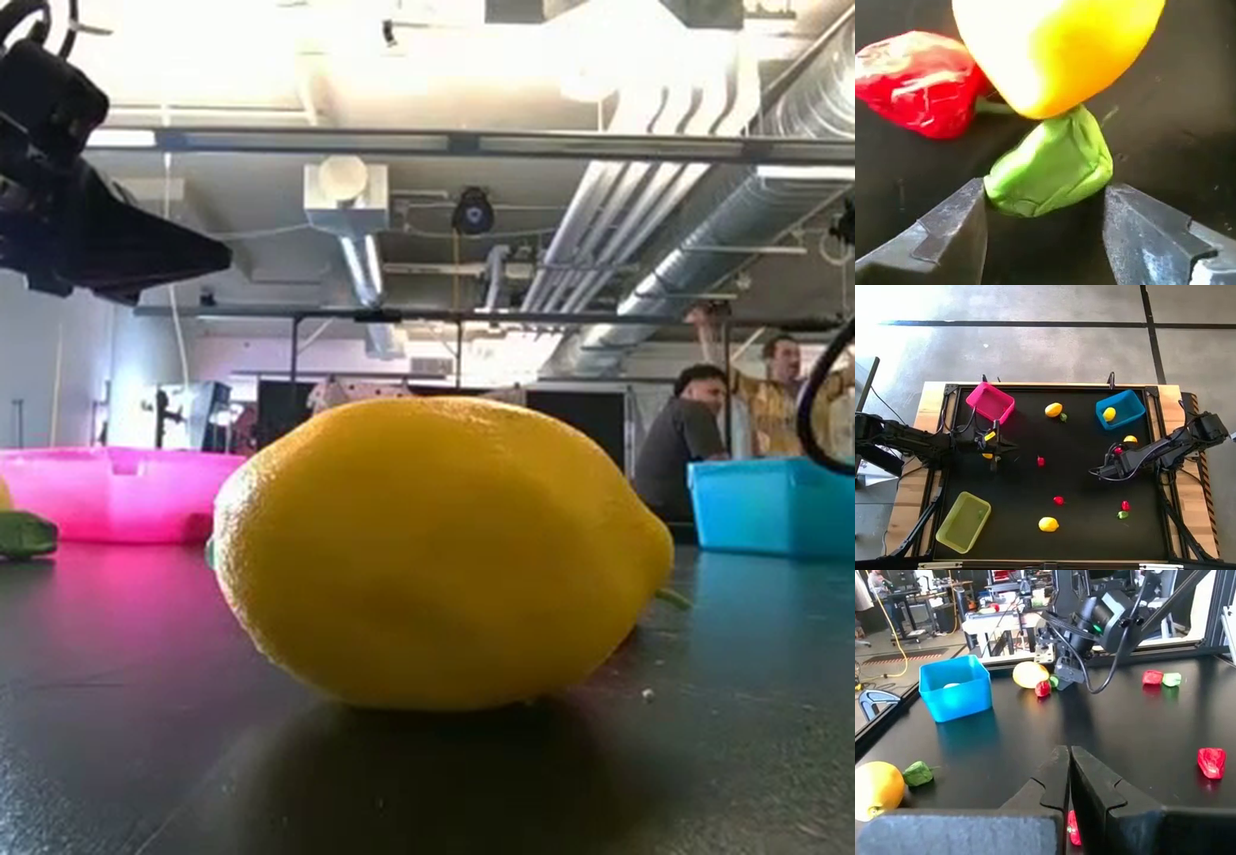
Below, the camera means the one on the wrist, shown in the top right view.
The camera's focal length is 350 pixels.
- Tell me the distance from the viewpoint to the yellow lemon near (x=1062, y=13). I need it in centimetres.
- 7.7 cm.
